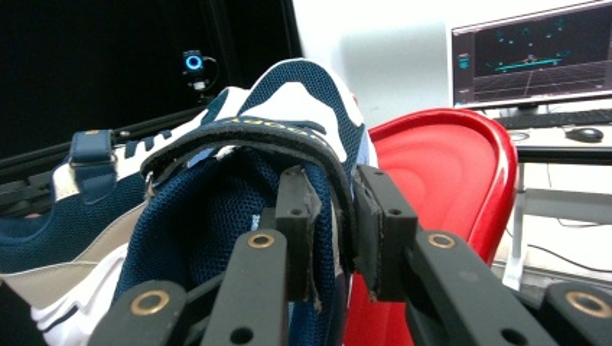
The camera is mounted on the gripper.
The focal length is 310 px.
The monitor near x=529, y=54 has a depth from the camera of 123.1 centimetres.
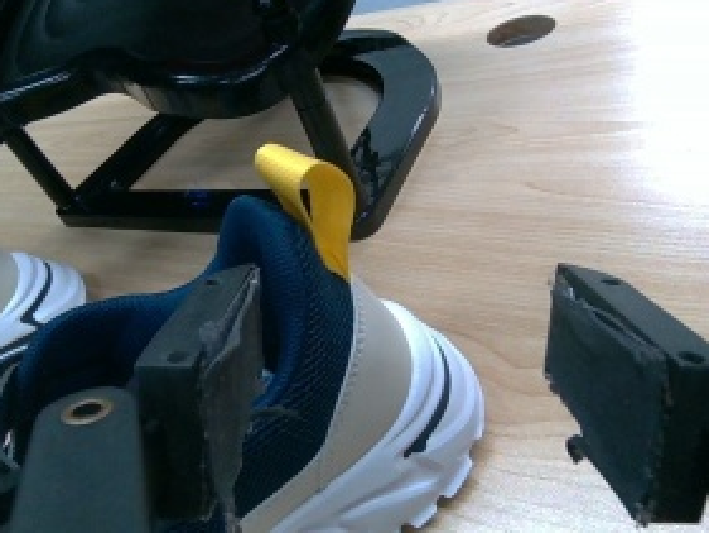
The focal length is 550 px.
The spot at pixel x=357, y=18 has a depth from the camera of 53.7 centimetres.
